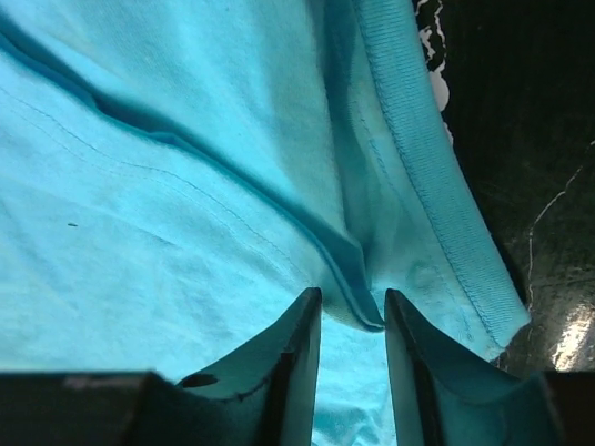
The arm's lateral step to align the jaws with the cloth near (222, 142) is 1.5in left.
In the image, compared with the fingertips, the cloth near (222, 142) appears higher.
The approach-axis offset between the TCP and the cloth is 1.0in.
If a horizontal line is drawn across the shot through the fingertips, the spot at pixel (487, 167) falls above it.
